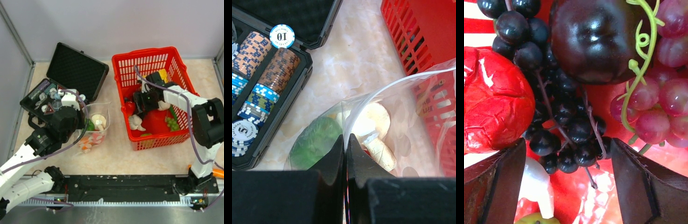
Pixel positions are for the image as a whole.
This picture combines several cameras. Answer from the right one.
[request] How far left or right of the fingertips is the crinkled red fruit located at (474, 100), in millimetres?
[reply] 47 mm to the left or so.
